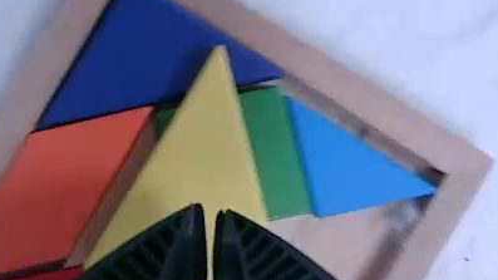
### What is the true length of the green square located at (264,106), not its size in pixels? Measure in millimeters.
Approximately 38 mm

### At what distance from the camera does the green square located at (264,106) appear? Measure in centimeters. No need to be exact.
Approximately 17 cm

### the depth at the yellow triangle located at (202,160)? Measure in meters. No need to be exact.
Approximately 0.16 m

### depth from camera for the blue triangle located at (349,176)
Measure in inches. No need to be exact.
Approximately 7 in

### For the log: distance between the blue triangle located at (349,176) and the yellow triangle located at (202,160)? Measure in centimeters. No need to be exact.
Approximately 4 cm

